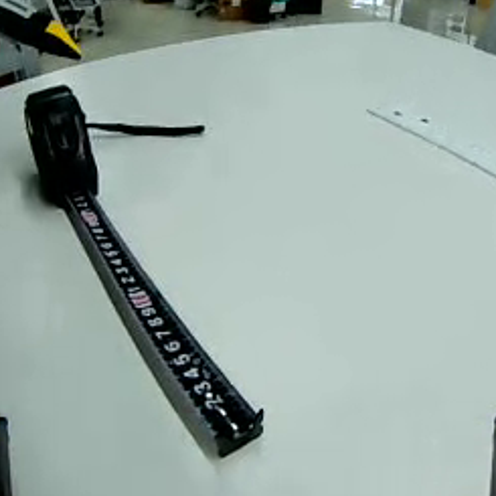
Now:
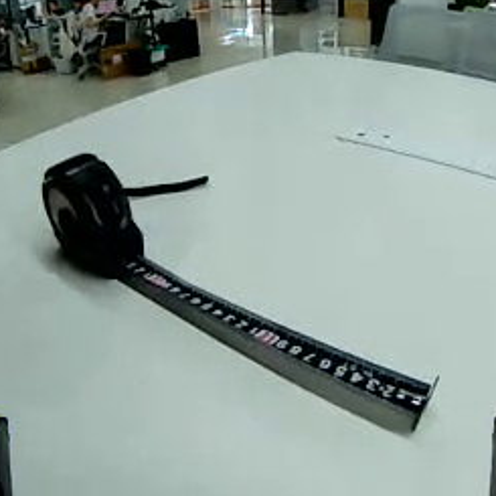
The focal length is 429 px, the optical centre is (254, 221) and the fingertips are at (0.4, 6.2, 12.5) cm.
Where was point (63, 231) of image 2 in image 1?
[35, 155]
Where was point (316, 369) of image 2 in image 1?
[160, 350]
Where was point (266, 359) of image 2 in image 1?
[129, 323]
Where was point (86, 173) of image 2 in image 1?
[54, 102]
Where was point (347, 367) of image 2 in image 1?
[190, 358]
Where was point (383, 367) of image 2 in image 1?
[225, 373]
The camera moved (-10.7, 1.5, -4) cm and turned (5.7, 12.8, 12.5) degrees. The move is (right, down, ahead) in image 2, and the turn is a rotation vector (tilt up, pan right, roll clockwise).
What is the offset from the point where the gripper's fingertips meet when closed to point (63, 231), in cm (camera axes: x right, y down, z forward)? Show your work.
Match in image 1: (35, 155)
Lens distortion: too large to triangulate
Depth ≈ 32.6 cm
Right of the camera ≈ -15.6 cm
Down from the camera ≈ 0.9 cm
Offset = (right, down, depth) - fingertips = (-15.6, 0.9, 32.6) - (0.4, 6.2, 12.5) = (-16.0, -5.3, 20.1) cm
Between the fingers? no
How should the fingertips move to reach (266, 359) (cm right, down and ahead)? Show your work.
Match in image 1: (129, 323)
Lens distortion: small
With the camera's turn undone = (129, 323) rotated by (-5.7, -12.8, -12.5) degrees = (45, 421)
Disparity in x = 45 - 266 = -221 px
Pixels from centre = 45 - 254 = -209 px
Depth = (focal length * move right - pixels from centre * move ahead) / disparity = (429 * (-10.7) - (-209) * (-4)) / (-221) = (-4590.3 - 836) / (-221) = -5426.3 / (-221) = 24.6 cm
Right of the camera ≈ 0.7 cm
Down from the camera ≈ 8.2 cm
Offset = (right, down, depth) - fingertips = (0.7, 8.2, 24.6) - (0.4, 6.2, 12.5) = (0.3, 2.0, 12.1) cm
Between the fingers? no
